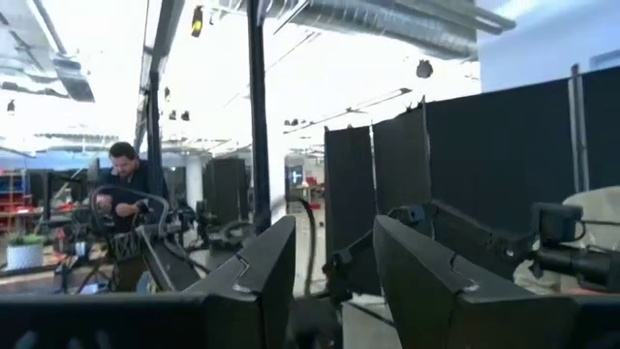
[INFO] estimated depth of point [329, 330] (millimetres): 246
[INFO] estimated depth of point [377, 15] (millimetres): 2976
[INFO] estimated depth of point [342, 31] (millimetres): 2979
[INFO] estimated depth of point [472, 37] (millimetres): 3388
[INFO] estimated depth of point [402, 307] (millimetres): 84
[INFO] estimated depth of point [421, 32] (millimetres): 3213
